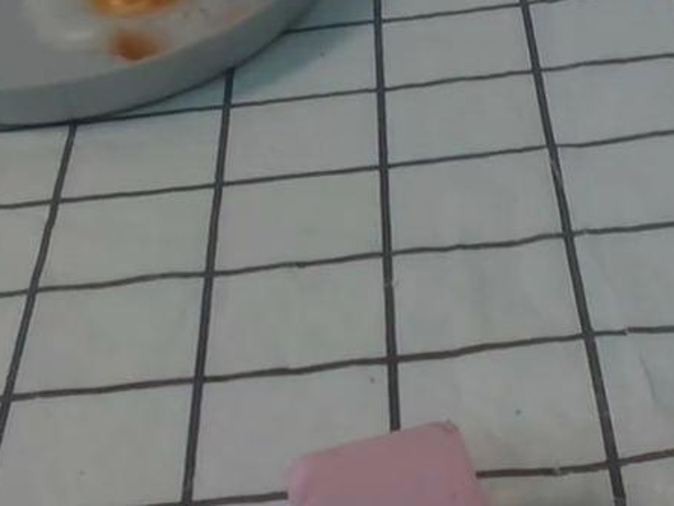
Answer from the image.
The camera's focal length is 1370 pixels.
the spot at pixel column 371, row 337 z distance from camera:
34 centimetres.
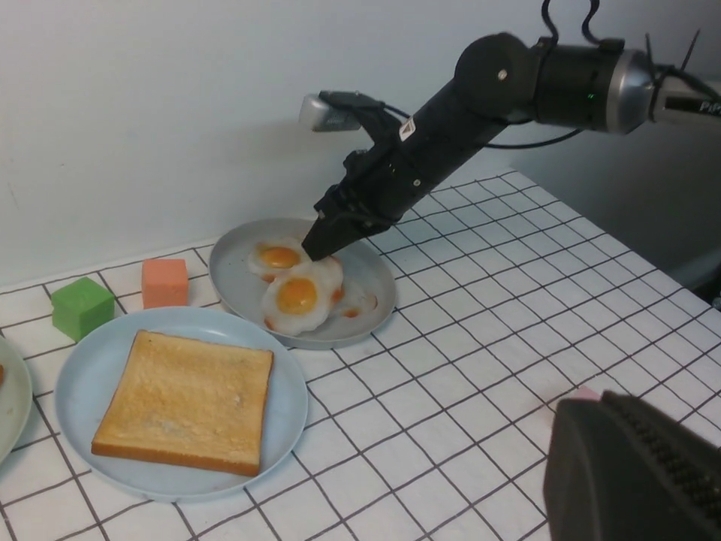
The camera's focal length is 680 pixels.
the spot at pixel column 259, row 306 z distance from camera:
64 centimetres.
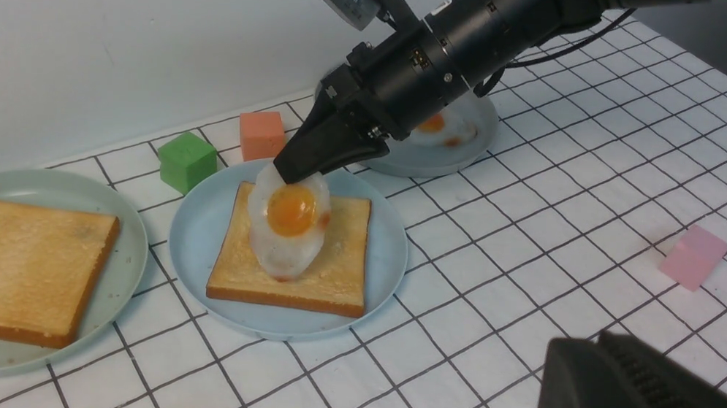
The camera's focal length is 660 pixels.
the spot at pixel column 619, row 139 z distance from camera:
72 centimetres.
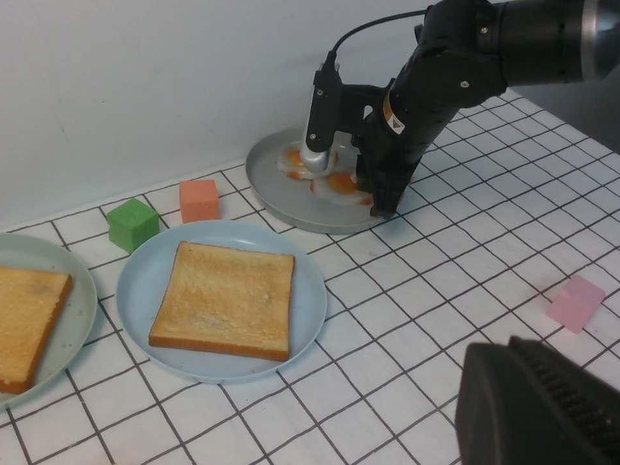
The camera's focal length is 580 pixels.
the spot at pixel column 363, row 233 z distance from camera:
65 centimetres.
